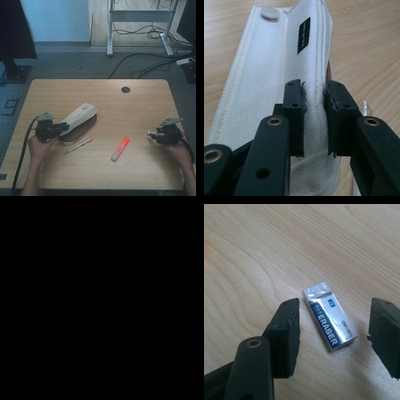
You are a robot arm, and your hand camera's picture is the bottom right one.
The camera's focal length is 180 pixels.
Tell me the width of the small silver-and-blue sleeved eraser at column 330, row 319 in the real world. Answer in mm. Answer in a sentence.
The small silver-and-blue sleeved eraser at column 330, row 319 is approximately 18 mm in width.
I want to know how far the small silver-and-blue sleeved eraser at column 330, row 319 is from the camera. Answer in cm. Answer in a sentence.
The z-distance from the camera to the small silver-and-blue sleeved eraser at column 330, row 319 is 11.1 cm.
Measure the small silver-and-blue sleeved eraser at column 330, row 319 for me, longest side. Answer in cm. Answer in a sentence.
The span of the small silver-and-blue sleeved eraser at column 330, row 319 along its longest direction is 4.4 cm.
